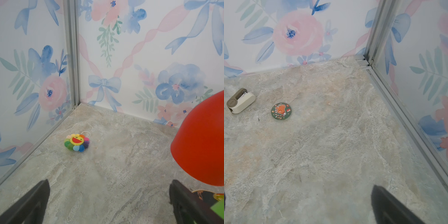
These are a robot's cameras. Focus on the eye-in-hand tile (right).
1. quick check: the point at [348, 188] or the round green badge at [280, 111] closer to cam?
The point at [348, 188]
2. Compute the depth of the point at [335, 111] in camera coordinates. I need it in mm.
376 mm
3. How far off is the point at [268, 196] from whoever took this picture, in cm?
25.3 cm
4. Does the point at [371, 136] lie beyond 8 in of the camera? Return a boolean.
True
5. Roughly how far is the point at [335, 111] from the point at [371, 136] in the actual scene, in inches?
3.6 in
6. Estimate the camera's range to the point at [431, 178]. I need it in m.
0.326 m
